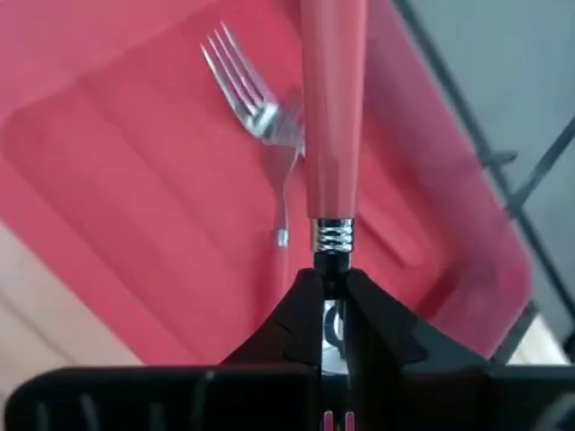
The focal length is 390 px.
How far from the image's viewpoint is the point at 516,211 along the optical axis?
1590mm

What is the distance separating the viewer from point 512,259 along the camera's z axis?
0.234 m

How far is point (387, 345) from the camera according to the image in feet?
0.220

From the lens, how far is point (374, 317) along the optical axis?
76mm

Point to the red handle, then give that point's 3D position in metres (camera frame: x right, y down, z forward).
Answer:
(331,132), at (0.011, -0.021, 0.097)

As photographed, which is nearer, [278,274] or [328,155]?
[328,155]

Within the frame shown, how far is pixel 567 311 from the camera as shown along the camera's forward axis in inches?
67.18

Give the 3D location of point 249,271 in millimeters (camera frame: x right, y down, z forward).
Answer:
(-21, 31, 220)

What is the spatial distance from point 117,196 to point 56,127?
42 mm

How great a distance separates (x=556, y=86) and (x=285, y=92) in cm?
201.0

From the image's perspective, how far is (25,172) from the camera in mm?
180

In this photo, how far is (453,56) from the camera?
146.8cm

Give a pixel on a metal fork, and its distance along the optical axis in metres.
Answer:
(250,92), 0.223 metres

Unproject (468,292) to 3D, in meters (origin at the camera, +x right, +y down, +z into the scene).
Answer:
(0.123, 0.052, 0.257)

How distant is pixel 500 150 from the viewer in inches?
61.50

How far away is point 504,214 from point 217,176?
0.545 feet

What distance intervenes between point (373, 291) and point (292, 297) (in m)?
0.019

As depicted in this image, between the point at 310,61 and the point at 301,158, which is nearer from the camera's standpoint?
the point at 310,61

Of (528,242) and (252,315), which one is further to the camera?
(528,242)

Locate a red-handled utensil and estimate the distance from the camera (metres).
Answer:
[331, 108], 0.096 metres
